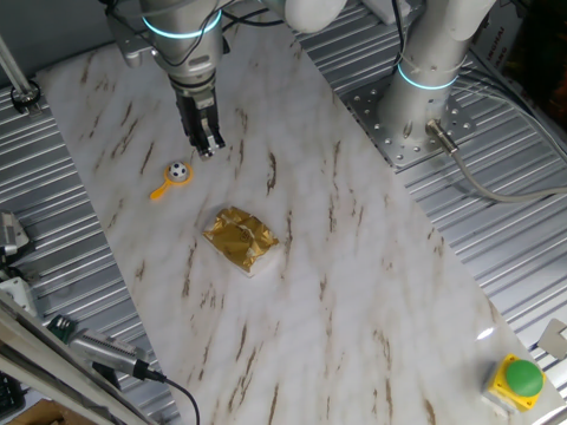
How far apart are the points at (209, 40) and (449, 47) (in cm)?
49.1
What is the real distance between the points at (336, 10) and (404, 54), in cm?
44.5
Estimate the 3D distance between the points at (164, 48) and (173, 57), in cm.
1.5
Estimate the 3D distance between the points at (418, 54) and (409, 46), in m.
0.027
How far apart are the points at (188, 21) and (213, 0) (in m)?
0.040
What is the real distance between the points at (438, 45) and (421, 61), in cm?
5.5
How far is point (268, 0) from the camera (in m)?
0.649
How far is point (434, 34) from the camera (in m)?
0.975
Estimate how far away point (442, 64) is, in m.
1.027
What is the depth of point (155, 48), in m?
0.720
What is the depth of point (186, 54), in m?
0.708
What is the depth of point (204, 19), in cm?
67.4
